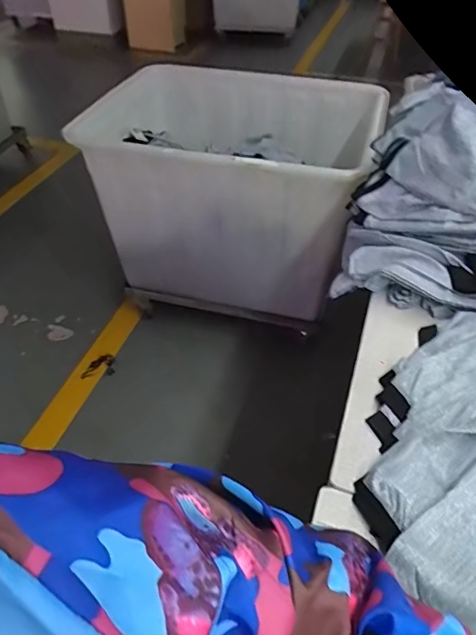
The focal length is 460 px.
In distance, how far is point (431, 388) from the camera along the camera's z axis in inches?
22.25

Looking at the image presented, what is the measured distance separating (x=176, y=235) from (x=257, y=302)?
14.82 inches

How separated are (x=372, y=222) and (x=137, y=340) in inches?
46.85

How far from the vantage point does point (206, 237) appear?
148.7 cm

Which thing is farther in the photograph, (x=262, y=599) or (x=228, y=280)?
(x=228, y=280)

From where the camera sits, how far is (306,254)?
4.684ft

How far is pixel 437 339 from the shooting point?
638 mm

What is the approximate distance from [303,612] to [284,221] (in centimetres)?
122.0

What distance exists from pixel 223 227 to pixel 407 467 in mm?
1062

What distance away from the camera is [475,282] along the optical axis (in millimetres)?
707

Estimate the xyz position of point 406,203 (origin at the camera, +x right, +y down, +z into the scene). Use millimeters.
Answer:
(304, -206, 835)

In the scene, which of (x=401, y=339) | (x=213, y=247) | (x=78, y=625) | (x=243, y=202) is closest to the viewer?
(x=78, y=625)

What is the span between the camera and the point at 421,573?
0.420 meters

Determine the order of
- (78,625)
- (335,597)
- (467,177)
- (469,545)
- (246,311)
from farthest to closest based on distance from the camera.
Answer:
(246,311) → (467,177) → (469,545) → (335,597) → (78,625)

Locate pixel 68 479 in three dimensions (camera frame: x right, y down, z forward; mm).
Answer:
(-58, 55, 158)

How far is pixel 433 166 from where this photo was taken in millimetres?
809

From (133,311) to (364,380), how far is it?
1.438 meters

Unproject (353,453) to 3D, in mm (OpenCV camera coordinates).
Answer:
(137, 162, 548)

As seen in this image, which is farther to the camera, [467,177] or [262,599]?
[467,177]

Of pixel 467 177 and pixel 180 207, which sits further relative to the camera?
pixel 180 207

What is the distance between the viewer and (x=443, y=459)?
49.7 centimetres

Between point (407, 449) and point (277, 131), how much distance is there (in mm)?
1683

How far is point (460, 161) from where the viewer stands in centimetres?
76.7
